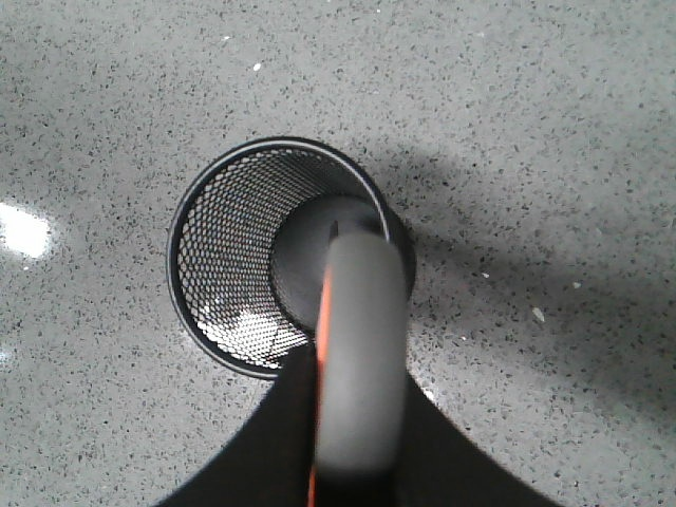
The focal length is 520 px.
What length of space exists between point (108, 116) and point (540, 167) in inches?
10.19

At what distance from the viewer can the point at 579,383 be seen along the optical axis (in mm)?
245

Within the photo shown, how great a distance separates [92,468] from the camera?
30.5cm

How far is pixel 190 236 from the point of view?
0.681 feet

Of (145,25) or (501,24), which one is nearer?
(501,24)

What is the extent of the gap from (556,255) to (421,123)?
0.10 meters

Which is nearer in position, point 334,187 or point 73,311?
point 334,187

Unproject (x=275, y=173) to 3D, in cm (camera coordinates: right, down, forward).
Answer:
(-2.9, -3.0, 22.6)

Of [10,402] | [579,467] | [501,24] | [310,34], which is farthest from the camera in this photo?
[10,402]

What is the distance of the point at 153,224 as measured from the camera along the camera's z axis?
1.024 ft

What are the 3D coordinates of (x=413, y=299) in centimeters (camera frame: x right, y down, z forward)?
(3.7, 3.0, 26.9)

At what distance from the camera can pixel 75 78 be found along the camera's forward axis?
33.8 cm

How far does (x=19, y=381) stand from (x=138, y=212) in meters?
0.13

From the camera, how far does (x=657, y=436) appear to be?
23.5 cm

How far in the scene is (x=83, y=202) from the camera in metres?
0.33

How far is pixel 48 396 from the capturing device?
317mm

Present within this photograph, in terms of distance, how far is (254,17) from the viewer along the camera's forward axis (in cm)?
31.0

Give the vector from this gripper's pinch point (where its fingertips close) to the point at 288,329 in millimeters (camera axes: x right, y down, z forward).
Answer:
(-29, 14, 154)

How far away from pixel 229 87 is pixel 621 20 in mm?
212

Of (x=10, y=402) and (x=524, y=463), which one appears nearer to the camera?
(x=524, y=463)

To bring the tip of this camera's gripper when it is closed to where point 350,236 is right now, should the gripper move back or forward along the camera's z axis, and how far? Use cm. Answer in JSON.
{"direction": "back", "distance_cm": 3.6}

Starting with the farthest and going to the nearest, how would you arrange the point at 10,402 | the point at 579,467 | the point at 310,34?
the point at 10,402 > the point at 310,34 > the point at 579,467

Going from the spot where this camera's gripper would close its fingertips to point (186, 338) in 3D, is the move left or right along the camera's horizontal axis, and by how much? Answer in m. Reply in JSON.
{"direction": "left", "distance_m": 0.090}

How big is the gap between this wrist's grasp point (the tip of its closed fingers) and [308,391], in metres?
0.03

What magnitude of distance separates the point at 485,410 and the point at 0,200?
12.82 inches

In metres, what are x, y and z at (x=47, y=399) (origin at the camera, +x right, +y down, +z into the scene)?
(-0.179, 0.096, 0.317)

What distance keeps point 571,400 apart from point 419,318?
0.261 ft
